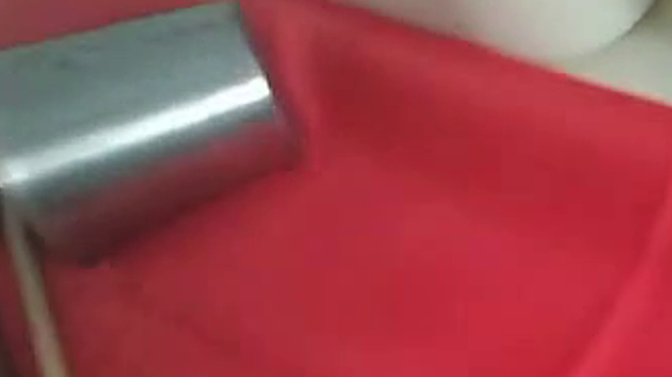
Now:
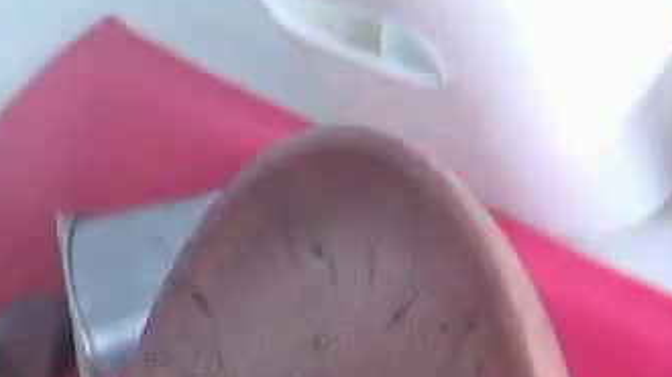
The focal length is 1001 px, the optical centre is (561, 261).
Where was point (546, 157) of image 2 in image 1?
out of view
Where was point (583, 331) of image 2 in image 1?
[549, 145]
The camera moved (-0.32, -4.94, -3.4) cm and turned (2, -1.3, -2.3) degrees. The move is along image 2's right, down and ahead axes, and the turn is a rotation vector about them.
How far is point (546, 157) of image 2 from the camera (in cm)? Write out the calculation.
Match in image 1: out of view, so can't triangulate
Estimated depth: about 33.2 cm
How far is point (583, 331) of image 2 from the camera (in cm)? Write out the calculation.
Match in image 1: (549, 145)
Lens distortion: small
Corrected for the turn = (549, 145) rotated by (-2, 1.3, 2.3) degrees = (576, 180)
Shift in y = 180 - 331 = -151 px
Pixels from centre = 180 - 261 = -81 px
Depth = (focal length * move down - pixels from centre * move ahead) / shift = (1001 * (-4.94) - (-81) * (-3.4)) / (-151) = (-4944.94 - 275.4) / (-151) = -5220.34 / (-151) = 34.6 cm
